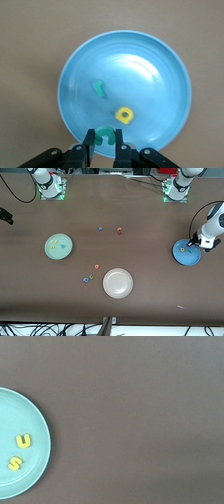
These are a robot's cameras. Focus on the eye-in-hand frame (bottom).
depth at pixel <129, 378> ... 569 mm
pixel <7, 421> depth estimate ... 543 mm
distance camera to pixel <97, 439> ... 576 mm
